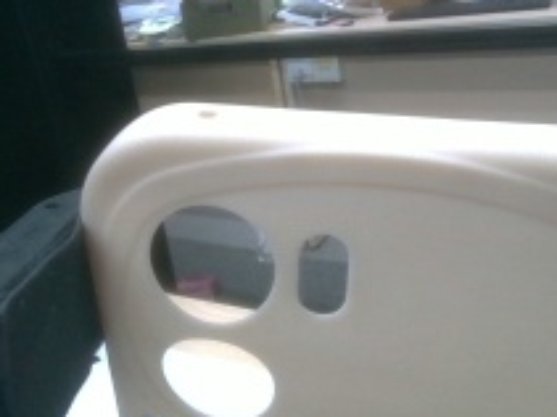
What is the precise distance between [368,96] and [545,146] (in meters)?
1.623

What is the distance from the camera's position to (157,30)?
1.926m

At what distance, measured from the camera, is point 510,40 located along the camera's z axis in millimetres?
1306

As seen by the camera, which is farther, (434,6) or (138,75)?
(138,75)

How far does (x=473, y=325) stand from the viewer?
7.8cm

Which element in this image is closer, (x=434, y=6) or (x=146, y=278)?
(x=146, y=278)

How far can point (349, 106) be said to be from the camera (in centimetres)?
168.7

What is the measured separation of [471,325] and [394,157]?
26mm

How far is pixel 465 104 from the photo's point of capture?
152.2 cm

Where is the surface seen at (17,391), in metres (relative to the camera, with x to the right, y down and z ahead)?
(-0.031, 0.022, 0.070)

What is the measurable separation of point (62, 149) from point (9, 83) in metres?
0.210

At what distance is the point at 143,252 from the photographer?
0.083 metres

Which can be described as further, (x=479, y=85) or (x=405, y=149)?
(x=479, y=85)

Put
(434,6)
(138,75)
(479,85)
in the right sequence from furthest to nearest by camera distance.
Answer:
(138,75) → (434,6) → (479,85)

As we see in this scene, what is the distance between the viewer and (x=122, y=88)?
1.423 meters

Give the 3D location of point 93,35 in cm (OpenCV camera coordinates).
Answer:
(-44.9, -42.2, 138.9)

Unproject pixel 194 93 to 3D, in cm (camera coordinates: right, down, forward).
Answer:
(-28.2, -38.8, 192.5)

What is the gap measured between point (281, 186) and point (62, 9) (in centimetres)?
149.2

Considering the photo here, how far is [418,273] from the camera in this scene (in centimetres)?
7.6

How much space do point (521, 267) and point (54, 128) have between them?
1.539 m

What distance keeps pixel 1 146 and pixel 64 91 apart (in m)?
0.210

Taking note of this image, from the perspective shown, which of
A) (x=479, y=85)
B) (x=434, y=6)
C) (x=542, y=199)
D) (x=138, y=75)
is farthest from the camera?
(x=138, y=75)

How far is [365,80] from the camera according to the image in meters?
1.624
